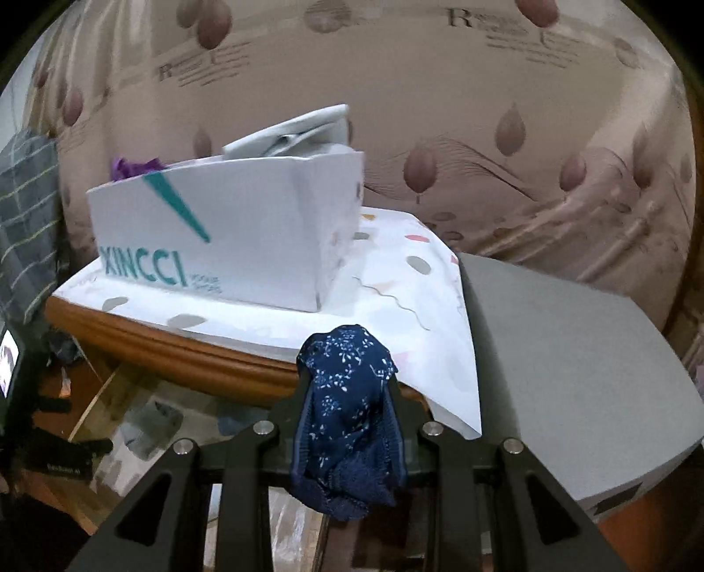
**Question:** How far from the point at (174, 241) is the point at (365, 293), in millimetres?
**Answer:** 172 mm.

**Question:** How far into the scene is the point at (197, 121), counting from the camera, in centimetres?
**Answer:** 40.7 cm.

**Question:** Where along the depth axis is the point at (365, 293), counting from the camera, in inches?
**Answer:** 9.2 in.

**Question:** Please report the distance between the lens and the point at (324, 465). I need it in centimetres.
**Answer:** 8.5 cm.

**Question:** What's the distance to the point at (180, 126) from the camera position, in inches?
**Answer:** 16.2 in.

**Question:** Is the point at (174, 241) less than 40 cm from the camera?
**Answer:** Yes.

